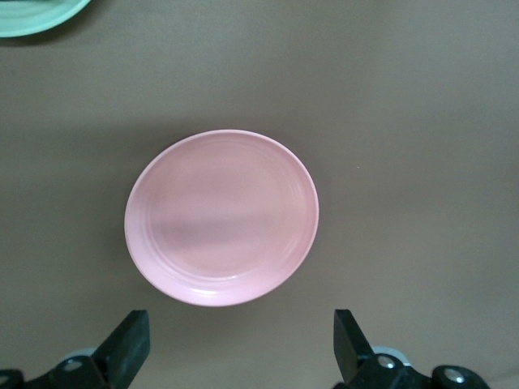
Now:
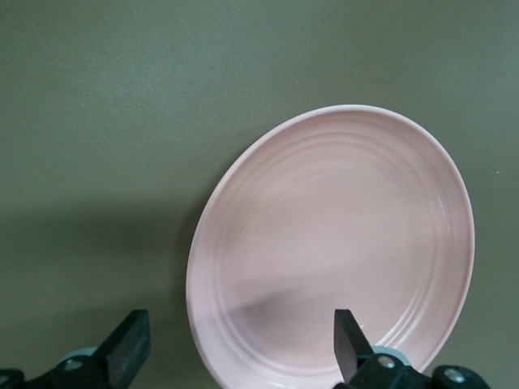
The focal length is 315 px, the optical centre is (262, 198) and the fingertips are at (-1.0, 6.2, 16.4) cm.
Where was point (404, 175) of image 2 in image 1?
[277, 169]
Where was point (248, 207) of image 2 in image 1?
[166, 181]
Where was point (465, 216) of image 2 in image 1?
[313, 200]
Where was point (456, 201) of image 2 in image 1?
[308, 190]
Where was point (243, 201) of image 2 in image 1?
[162, 178]
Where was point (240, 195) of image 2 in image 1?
[159, 175]
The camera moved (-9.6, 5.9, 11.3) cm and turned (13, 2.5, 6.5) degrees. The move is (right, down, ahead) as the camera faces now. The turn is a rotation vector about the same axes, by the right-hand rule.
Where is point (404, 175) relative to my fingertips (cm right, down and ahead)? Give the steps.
Same point in image 1: (277, 169)
Lens distortion: small
With the camera's turn undone = (277, 169) rotated by (-13, -2.5, -6.5) degrees = (264, 240)
Shift in x = 264 - 404 = -140 px
Pixels from centre = 264 - 262 = 2 px
Depth = (focal length * move right - pixels from centre * move ahead) / shift = (315 * (-9.6) - 2 * 11.3) / (-140) = (-3024 - 22.6) / (-140) = -3046.6 / (-140) = 21.8 cm
Right of the camera = (x - centre x) * depth / focal length = (404 - 262) * 21.8 / 315 = 9.8 cm
Down from the camera = (y - centre y) * depth / focal length = (175 - 198) * 21.8 / 315 = -1.6 cm
From the fingertips = (right, down, depth) - fingertips = (9.8, -1.6, 21.8) - (-1.0, 6.2, 16.4) = (10.8, -7.8, 5.4) cm
Would the fingertips close on that exact spot? no
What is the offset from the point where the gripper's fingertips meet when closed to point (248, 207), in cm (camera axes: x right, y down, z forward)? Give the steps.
Same point in image 1: (166, 181)
Lens distortion: small
With the camera's turn undone = (166, 181) rotated by (-13, -2.5, -6.5) degrees = (152, 265)
Shift in x = 152 - 248 = -96 px
Pixels from centre = 152 - 262 = -110 px
Depth = (focal length * move right - pixels from centre * move ahead) / shift = (315 * (-9.6) - (-110) * 11.3) / (-96) = (-3024 - (-1243)) / (-96) = -1781 / (-96) = 18.6 cm
Right of the camera = (x - centre x) * depth / focal length = (248 - 262) * 18.6 / 315 = -0.8 cm
Down from the camera = (y - centre y) * depth / focal length = (207 - 198) * 18.6 / 315 = 0.5 cm
From the fingertips = (right, down, depth) - fingertips = (-0.8, 0.5, 18.6) - (-1.0, 6.2, 16.4) = (0.2, -5.7, 2.2) cm
Would the fingertips close on that exact spot? no
